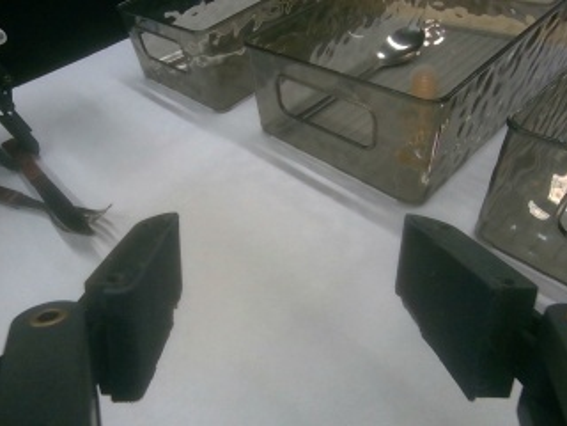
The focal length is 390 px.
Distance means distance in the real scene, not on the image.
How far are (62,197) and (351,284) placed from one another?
0.761ft

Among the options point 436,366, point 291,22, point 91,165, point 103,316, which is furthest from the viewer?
point 91,165

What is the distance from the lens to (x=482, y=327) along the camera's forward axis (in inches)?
2.85

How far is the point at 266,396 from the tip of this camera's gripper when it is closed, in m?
0.105

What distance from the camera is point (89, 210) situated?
0.283m

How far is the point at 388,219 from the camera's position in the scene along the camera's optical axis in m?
0.248

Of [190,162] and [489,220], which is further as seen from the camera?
[190,162]

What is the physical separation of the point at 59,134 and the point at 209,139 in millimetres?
165

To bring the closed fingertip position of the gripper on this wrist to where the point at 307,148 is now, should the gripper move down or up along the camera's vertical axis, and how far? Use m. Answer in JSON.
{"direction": "up", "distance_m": 0.056}

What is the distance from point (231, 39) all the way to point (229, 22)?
0.047 feet

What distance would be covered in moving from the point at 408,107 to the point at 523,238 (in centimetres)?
8.9

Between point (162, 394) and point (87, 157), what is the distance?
235 mm

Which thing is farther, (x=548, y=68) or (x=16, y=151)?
(x=16, y=151)

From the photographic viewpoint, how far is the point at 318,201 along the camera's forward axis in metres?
0.265

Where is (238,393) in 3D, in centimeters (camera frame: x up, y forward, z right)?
(-8.6, 18.3, -2.2)

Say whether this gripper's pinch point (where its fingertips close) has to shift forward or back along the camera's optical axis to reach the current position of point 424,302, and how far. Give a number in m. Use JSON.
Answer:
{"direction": "back", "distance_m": 0.021}

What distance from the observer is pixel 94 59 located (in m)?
0.485

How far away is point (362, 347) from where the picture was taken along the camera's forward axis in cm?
19.3

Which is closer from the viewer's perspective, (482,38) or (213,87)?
(213,87)

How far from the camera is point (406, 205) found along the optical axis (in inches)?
10.05

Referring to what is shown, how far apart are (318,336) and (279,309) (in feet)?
0.084

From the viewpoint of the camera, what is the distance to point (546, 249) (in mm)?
198

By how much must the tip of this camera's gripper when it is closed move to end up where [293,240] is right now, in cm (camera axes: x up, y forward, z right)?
(-1.1, 13.2, 0.5)

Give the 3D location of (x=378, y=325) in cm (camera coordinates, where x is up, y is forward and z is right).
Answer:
(-5.7, 20.0, 4.8)

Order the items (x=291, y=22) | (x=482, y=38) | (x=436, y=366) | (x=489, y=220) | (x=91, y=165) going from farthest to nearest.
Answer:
(x=482, y=38), (x=91, y=165), (x=291, y=22), (x=489, y=220), (x=436, y=366)

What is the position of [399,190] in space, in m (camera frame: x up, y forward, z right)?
(0.014, 0.251, 0.073)

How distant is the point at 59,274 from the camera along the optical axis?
0.799 ft
